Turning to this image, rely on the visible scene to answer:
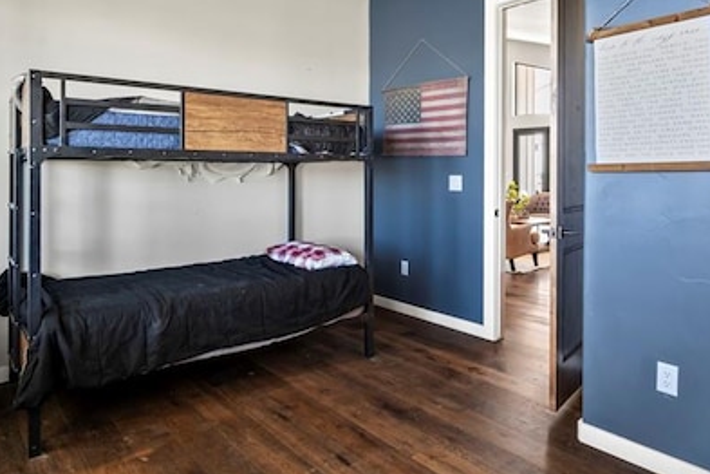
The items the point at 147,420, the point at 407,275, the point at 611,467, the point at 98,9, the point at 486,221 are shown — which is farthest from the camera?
the point at 407,275

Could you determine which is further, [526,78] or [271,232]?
[526,78]

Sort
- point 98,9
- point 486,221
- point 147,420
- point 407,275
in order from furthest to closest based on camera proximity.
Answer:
point 407,275
point 486,221
point 98,9
point 147,420

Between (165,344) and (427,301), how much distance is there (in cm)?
218

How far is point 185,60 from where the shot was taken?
3.37 m

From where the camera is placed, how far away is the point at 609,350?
2197 millimetres

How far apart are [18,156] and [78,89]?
29.4 inches

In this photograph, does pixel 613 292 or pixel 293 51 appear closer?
pixel 613 292

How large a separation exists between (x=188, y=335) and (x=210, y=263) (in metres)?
0.98

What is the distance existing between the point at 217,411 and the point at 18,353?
103cm

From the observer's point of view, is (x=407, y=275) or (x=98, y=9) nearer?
(x=98, y=9)

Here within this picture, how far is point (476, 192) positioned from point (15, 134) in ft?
9.23

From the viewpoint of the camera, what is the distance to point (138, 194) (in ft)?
10.7

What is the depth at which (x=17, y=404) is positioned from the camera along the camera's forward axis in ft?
6.90

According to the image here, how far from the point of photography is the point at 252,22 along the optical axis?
3.66 metres

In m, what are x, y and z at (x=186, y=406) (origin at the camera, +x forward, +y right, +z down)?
(2.67, -0.84, 0.83)

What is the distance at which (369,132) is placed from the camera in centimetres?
331

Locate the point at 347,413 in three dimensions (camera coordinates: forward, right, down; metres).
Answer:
(2.58, -0.04, 0.84)

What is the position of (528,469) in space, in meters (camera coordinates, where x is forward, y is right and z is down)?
(2.11, 0.67, 0.89)

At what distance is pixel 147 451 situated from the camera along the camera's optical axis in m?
2.25

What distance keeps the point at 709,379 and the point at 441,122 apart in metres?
2.42

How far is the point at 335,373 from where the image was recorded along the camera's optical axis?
3.07m

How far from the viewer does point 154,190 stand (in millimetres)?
3323
